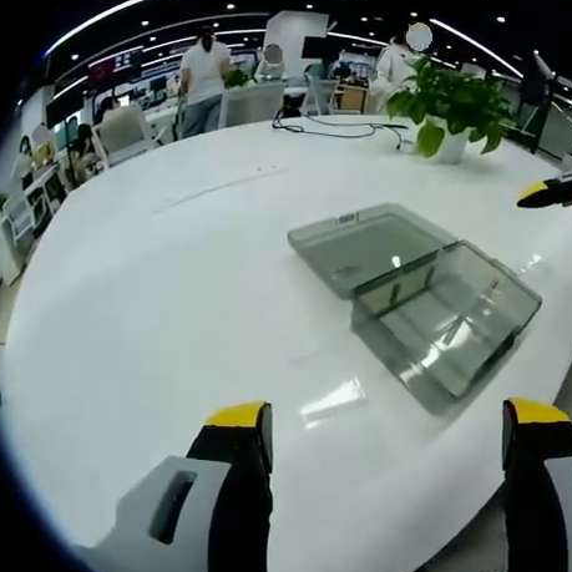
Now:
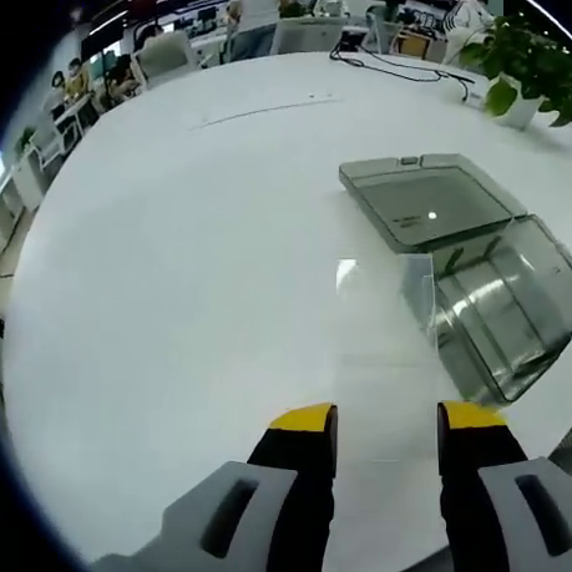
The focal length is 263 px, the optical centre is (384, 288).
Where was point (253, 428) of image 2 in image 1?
hidden
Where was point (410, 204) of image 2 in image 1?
[351, 255]
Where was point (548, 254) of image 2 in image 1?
[485, 270]
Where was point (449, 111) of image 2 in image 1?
[384, 161]
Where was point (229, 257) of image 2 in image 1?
[206, 321]
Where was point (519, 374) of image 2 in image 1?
[475, 378]
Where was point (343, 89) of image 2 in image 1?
[285, 158]
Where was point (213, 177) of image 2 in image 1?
[182, 254]
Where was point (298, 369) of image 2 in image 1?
[276, 405]
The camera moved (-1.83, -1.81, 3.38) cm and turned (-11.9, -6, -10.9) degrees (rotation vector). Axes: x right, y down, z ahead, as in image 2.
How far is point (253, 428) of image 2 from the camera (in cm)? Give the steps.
Same point in image 1: hidden, so can't triangulate
Estimated depth ≈ 13.4 cm
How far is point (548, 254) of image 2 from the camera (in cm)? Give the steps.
Same point in image 1: (485, 270)
Lens distortion: too large to triangulate
Estimated depth ≈ 22.7 cm
